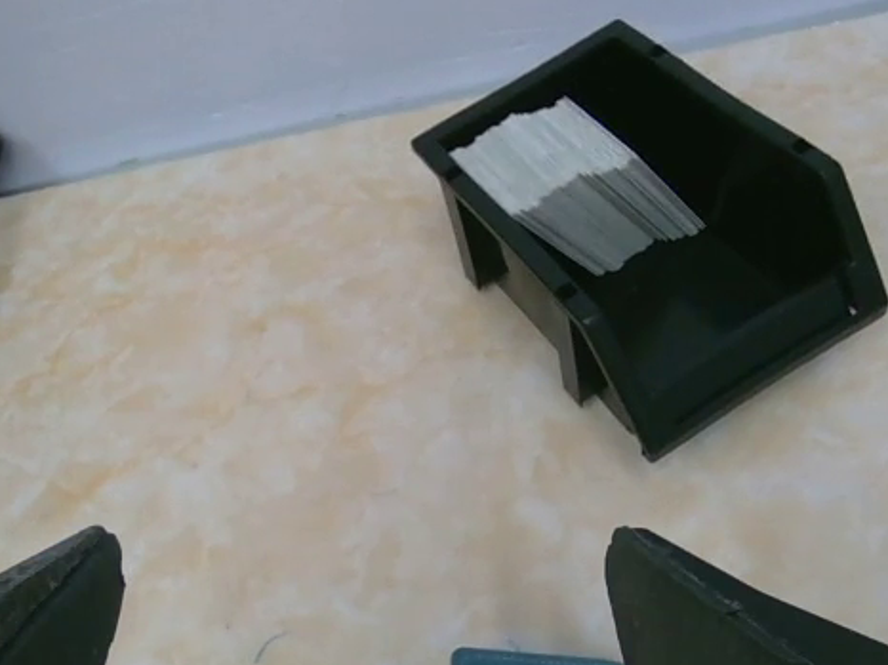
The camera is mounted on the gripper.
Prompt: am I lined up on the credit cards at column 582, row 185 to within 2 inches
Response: no

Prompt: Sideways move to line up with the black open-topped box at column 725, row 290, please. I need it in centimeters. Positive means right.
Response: 16.5

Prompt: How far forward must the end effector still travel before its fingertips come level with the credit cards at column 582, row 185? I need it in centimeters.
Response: 23.3

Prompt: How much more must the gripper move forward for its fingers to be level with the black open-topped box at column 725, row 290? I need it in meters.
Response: 0.224

